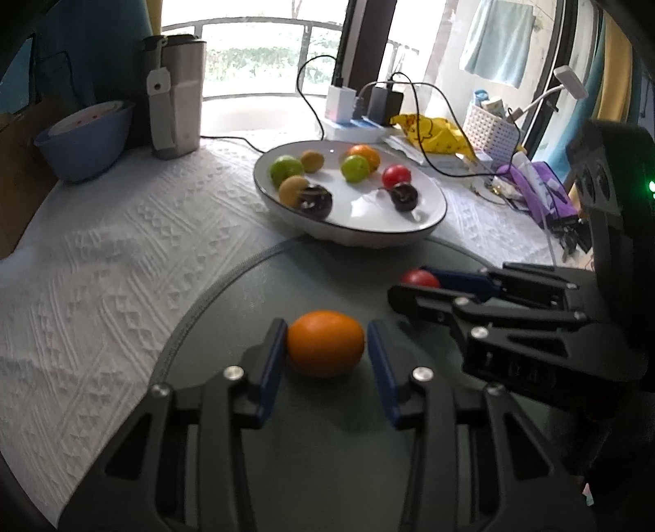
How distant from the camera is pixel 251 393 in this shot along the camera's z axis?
71mm

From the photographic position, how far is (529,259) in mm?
229

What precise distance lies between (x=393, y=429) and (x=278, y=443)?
5.7cm

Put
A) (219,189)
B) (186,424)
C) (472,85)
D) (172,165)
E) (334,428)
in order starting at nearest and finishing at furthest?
(186,424)
(334,428)
(219,189)
(172,165)
(472,85)

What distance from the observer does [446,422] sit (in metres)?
0.053

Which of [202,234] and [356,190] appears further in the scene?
[356,190]

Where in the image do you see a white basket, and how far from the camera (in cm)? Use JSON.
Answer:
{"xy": [490, 131], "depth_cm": 34.1}

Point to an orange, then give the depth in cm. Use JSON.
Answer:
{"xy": [325, 343], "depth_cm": 10.3}

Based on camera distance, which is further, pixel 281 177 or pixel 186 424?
pixel 281 177

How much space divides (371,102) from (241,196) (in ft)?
0.971

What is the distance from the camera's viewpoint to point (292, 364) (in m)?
0.108

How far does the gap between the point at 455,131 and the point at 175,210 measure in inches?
17.03

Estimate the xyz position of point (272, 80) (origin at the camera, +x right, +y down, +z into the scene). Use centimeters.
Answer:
(-37.3, -128.1, 137.3)

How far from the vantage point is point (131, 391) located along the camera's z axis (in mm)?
91

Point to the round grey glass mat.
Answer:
[229, 318]

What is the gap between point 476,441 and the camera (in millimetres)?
54

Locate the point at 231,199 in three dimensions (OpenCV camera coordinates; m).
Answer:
(-0.086, -0.060, 0.213)

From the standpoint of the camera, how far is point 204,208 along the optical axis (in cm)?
19.9

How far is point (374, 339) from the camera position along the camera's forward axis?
103 mm

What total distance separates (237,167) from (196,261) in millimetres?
145
